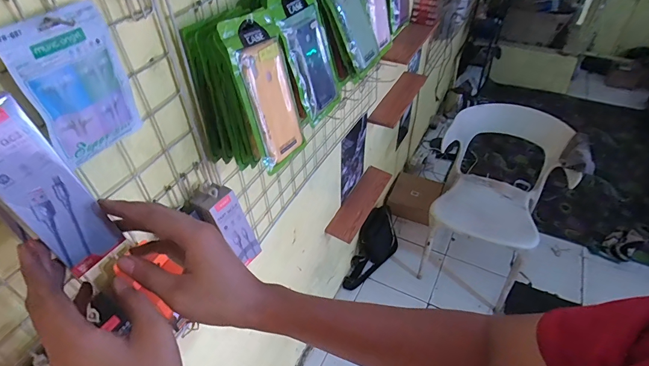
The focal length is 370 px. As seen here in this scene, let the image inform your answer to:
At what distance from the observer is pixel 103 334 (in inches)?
9.92

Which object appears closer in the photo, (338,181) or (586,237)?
(338,181)

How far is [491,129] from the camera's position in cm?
155.7

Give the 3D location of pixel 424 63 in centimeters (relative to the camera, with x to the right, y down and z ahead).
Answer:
(48.4, -57.6, 179.7)

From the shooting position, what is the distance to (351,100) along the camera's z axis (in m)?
1.058

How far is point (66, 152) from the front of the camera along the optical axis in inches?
14.57

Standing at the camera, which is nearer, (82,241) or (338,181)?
(82,241)

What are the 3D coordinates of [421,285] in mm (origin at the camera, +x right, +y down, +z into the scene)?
(441, 469, 1686)

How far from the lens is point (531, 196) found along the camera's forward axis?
1.596 metres

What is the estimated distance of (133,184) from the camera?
0.480 metres

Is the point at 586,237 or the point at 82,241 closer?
the point at 82,241

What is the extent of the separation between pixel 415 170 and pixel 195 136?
1.836 m

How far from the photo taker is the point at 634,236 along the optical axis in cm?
190.1

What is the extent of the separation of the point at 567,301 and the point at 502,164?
933mm

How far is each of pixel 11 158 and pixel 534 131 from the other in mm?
1624

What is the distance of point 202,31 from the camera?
17.45 inches

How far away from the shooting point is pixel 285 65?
0.552 m

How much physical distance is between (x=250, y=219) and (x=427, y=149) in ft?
5.992

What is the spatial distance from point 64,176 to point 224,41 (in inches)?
9.58

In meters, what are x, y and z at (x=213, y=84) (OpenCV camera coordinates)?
(-0.152, -0.134, 0.500)

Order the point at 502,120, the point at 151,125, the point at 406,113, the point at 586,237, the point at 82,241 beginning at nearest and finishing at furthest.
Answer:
the point at 82,241 < the point at 151,125 < the point at 502,120 < the point at 406,113 < the point at 586,237

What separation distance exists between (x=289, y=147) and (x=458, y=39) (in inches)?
86.53

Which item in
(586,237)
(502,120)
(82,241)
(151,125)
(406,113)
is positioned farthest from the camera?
(586,237)
